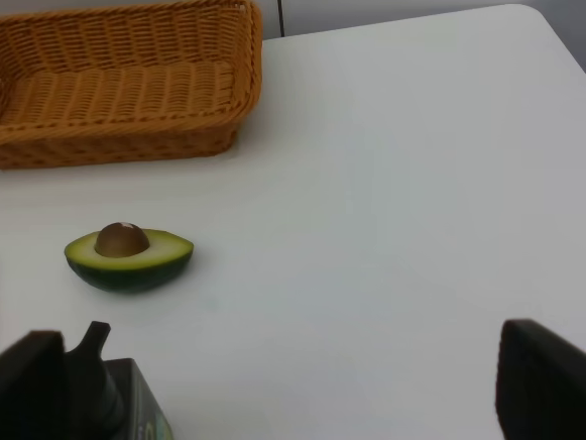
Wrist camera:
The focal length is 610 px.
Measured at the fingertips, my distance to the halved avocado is 323 mm.
